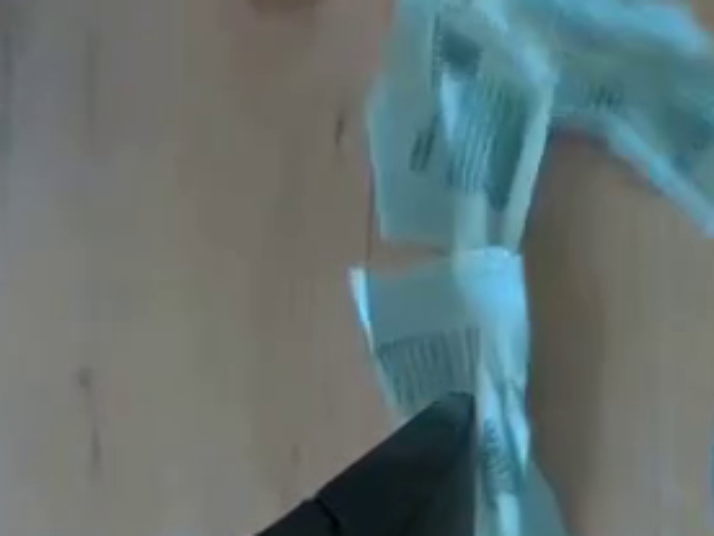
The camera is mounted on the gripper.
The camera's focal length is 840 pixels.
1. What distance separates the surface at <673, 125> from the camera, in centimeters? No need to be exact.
About 14 cm from the camera.
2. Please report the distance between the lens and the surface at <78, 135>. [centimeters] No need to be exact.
Around 15 cm.
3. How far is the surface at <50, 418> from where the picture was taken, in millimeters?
Its depth is about 151 mm.
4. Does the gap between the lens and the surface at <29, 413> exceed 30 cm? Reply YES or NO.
NO
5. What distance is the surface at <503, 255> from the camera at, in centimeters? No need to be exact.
I'd say 14 cm.
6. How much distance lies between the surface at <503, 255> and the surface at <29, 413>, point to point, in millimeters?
Roughly 83 mm.
